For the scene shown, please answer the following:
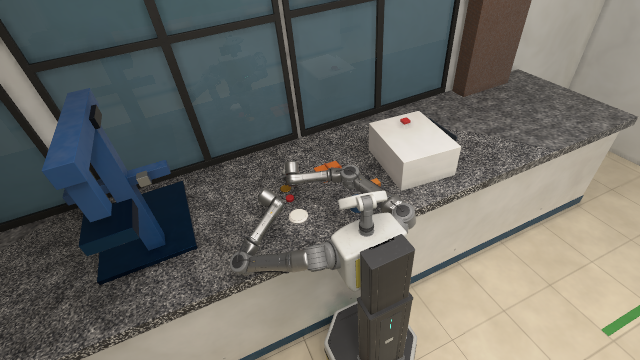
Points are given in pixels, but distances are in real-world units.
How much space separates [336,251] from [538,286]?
1932mm

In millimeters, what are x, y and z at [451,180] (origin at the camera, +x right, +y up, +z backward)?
(821, -3, -2106)

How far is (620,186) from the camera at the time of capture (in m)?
3.199

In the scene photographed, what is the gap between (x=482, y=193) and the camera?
2.272m

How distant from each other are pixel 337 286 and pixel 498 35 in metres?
2.286

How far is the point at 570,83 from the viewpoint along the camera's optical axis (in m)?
3.740

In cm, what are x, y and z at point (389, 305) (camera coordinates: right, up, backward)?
(31.3, -56.6, -152.0)

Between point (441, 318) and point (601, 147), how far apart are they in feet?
6.019

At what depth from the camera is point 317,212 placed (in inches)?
78.42

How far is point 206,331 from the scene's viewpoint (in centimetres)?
188.0

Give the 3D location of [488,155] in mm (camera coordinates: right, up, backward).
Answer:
(1131, 164, -2263)

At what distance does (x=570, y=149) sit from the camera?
2.305 meters

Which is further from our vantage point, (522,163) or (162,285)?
(522,163)

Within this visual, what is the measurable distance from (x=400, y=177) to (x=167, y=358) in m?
1.676

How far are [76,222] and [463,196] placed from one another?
2.407 metres

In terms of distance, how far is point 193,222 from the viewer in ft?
6.611

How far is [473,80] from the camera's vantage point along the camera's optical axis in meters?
2.825

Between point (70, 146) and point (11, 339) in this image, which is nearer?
point (70, 146)

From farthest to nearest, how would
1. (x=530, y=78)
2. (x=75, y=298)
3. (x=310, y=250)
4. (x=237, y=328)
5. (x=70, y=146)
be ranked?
1. (x=530, y=78)
2. (x=237, y=328)
3. (x=75, y=298)
4. (x=310, y=250)
5. (x=70, y=146)

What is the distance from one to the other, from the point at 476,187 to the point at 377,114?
3.429ft

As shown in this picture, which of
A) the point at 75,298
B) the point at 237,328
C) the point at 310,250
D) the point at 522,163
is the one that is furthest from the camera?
the point at 522,163

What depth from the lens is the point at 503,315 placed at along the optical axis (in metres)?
2.360
